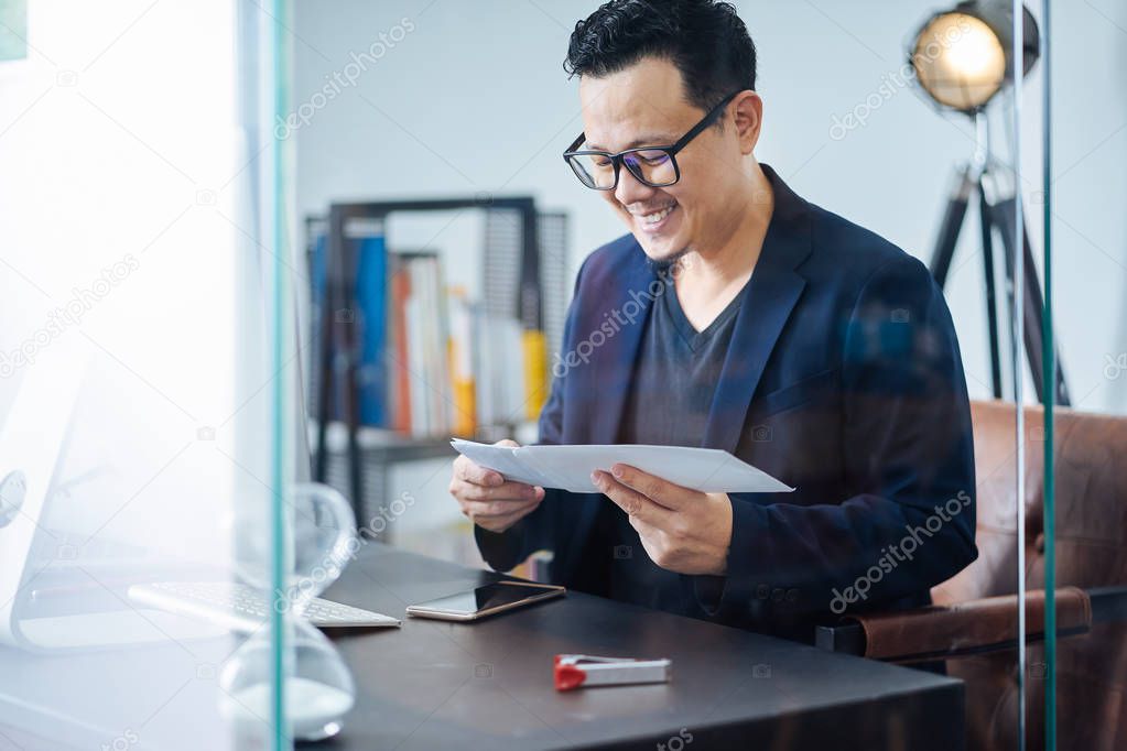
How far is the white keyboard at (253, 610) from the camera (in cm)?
240.4
